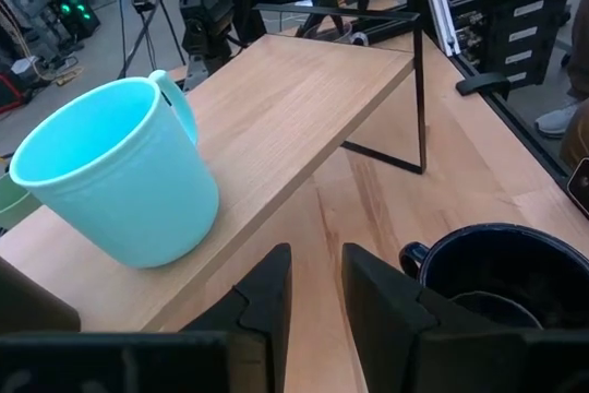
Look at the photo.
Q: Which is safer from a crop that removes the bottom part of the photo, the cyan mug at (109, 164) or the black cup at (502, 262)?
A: the cyan mug
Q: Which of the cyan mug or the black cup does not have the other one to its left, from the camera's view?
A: the cyan mug
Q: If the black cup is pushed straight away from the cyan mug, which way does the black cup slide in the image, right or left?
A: right
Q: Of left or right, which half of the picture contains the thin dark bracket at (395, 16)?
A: right
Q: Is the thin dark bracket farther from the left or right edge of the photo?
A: left
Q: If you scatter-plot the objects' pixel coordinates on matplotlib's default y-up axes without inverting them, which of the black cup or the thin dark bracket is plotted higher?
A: the black cup
